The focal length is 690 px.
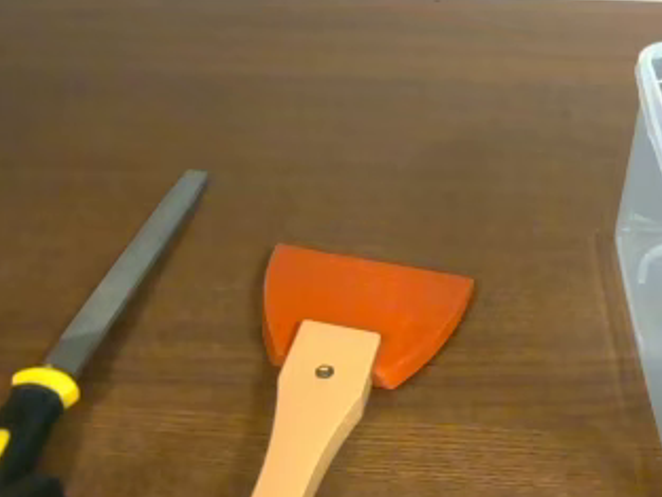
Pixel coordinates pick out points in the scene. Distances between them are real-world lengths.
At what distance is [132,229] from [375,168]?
0.445 ft

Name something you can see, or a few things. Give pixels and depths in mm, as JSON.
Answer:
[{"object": "wooden handle", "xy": [324, 413], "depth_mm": 255}, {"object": "yellow-black handle", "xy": [64, 385], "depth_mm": 275}]

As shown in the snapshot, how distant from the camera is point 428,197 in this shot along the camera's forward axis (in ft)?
1.215

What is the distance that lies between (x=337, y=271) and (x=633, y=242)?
0.439 feet

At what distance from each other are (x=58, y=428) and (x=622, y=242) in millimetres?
257

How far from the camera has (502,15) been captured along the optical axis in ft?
1.779

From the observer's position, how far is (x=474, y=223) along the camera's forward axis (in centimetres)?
35.3

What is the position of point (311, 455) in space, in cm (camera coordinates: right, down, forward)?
(-0.6, 7.3, 24.1)

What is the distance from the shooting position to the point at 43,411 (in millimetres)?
266

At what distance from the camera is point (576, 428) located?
258 mm

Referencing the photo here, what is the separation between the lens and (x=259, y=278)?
0.333 m

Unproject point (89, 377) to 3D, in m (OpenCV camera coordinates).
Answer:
(-0.099, 0.054, 0.294)

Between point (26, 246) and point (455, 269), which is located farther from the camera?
point (26, 246)

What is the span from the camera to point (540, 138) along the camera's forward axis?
41.0cm

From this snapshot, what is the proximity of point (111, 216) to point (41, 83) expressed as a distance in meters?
0.170

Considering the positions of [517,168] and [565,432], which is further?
[517,168]

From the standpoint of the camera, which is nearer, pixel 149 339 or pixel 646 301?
pixel 646 301

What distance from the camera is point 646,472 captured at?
0.795 ft
